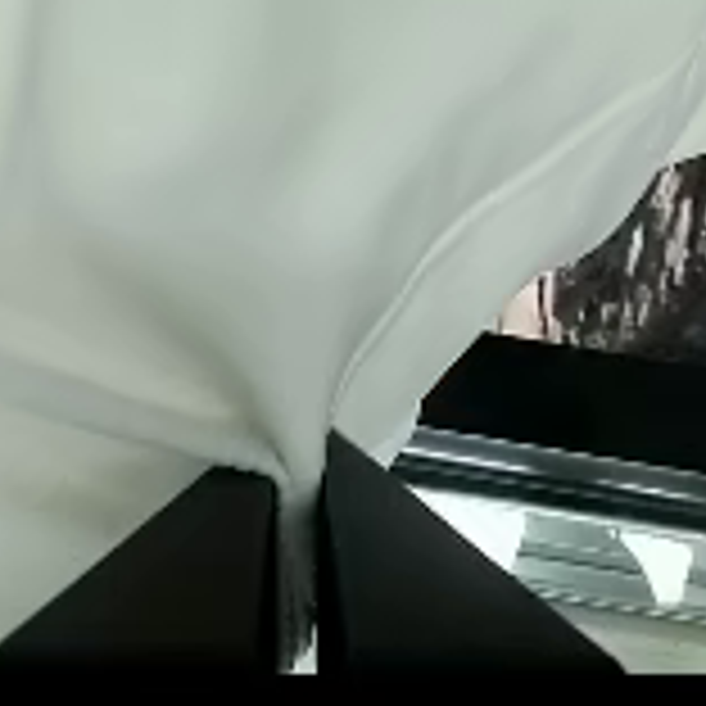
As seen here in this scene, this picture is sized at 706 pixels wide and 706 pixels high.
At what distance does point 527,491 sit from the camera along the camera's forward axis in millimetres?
411

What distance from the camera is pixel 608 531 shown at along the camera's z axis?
413mm

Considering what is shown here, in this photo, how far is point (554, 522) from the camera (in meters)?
0.414

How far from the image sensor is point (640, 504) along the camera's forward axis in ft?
1.341

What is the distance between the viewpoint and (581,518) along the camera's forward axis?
1.354 feet

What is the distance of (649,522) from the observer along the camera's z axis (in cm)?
41.1

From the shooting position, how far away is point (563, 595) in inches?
16.61

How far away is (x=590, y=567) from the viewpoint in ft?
1.372

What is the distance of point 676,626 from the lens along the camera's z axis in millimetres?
419
